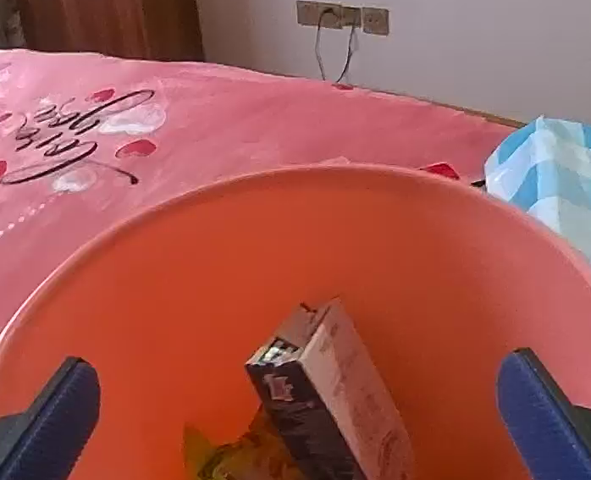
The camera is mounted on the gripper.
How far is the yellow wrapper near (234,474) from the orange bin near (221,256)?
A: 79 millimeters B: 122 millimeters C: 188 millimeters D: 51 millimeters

B

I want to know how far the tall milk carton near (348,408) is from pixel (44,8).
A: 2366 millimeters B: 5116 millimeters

A

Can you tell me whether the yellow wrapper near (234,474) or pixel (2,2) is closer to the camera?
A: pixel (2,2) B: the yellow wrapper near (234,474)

B

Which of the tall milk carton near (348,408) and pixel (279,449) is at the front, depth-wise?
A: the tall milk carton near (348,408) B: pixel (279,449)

A

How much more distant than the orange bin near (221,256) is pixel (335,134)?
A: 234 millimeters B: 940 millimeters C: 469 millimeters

C

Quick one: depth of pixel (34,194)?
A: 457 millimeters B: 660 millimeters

B

